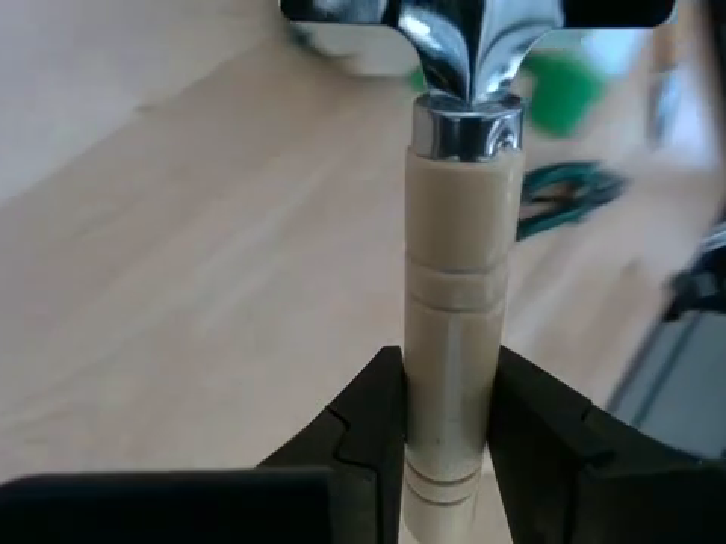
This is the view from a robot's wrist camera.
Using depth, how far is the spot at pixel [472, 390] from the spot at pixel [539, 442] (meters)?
0.020 m.

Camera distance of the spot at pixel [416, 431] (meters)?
0.092 m.

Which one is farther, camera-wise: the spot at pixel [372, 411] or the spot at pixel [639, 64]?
The spot at pixel [639, 64].

